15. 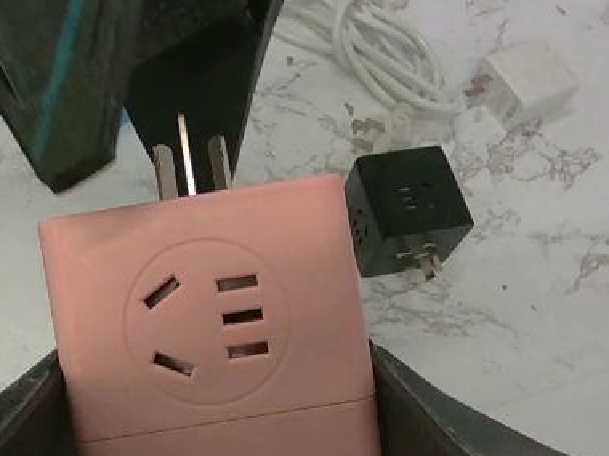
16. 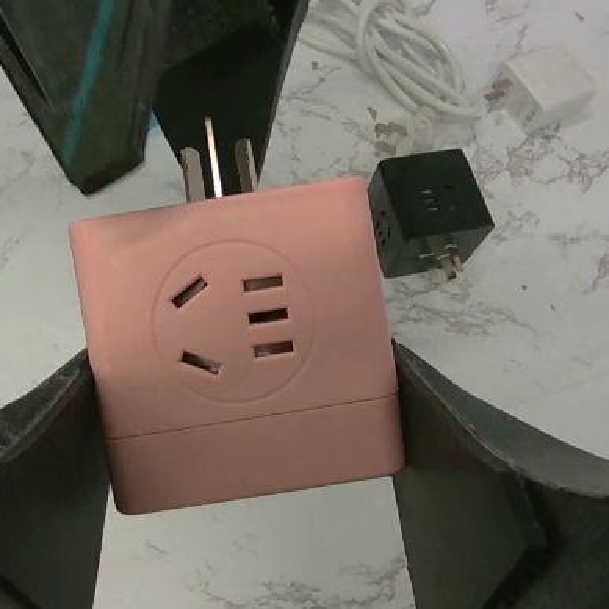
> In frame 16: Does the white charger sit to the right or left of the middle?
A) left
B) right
B
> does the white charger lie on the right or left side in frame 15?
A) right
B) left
A
